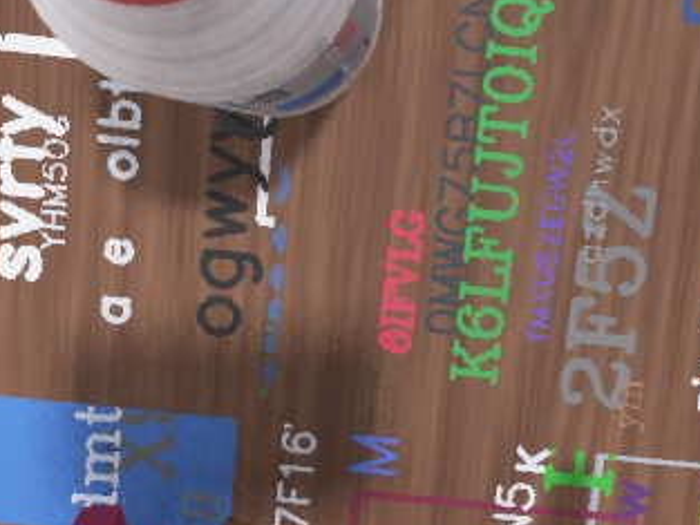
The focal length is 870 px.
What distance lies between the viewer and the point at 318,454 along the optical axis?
21.5 cm

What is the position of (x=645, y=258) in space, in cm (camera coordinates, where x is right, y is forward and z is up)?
(7.1, 20.2, 0.1)

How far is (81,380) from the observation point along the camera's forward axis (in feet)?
0.71

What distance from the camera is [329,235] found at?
0.682ft

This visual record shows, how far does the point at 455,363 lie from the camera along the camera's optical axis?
0.687ft

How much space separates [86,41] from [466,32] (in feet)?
0.33

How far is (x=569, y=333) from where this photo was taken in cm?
20.6

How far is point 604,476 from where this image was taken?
210 mm

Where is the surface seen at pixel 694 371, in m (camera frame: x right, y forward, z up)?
(0.085, 0.205, -0.027)

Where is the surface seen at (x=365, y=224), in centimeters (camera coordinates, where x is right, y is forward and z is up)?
(0.4, 20.7, 0.9)

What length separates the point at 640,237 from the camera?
202 millimetres

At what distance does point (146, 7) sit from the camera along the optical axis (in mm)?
112

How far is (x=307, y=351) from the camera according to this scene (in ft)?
0.70
